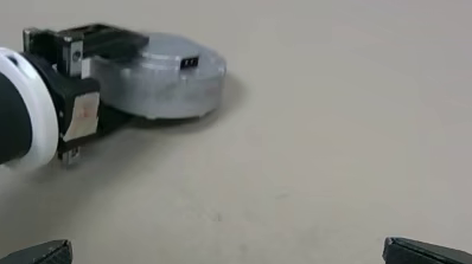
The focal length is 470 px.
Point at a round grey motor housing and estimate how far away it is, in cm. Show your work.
Position in the image: (173, 81)
Opposite edges: (91, 76), (224, 76)
Apparent size = 224 − 91 = 133 px
True size ≈ 7.6 cm
Depth = focal length × true size ÷ apparent size = 470 × 7.6 ÷ 133 = 26.9 cm
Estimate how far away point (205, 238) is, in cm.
22.5
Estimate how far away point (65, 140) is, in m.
0.235
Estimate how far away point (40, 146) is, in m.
0.221
